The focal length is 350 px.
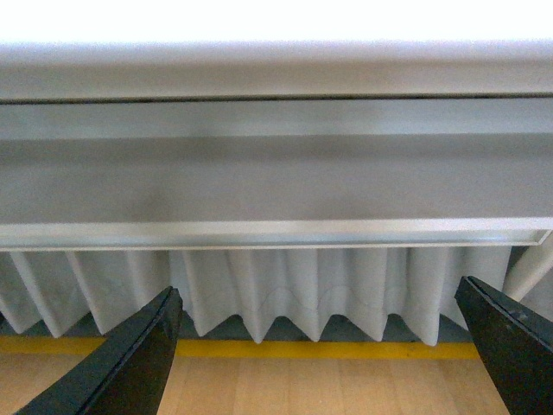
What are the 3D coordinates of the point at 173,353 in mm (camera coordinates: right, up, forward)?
(-29, -39, 95)

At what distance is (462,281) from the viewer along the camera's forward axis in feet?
0.327

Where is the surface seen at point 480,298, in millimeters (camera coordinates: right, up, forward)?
(53, -23, 88)

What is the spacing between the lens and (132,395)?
7.4 cm

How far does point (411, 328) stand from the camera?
790 millimetres

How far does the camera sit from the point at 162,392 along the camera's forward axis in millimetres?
87

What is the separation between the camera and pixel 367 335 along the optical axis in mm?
817

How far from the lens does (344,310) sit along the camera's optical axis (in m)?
0.828

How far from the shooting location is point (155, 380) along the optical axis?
8.4cm

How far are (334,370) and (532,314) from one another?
29.50 inches

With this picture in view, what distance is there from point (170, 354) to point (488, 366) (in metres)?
0.084

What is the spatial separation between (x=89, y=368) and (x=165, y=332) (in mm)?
23

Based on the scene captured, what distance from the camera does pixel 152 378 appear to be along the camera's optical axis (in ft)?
0.270

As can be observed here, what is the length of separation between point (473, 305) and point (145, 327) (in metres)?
0.084

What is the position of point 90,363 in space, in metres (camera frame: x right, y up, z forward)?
(-0.038, -0.031, 0.069)

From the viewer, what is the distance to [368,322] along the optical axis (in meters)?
0.781
